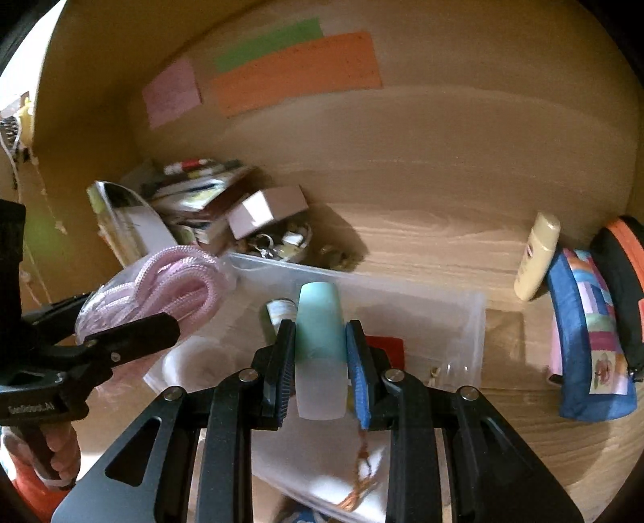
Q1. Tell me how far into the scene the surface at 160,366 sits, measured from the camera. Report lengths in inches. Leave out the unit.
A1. 7.1

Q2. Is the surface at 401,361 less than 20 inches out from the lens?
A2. yes

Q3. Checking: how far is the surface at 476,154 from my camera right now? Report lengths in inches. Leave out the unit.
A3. 7.4

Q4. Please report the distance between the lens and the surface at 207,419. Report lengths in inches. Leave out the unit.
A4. 2.5

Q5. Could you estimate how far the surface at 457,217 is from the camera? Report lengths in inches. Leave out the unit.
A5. 9.4

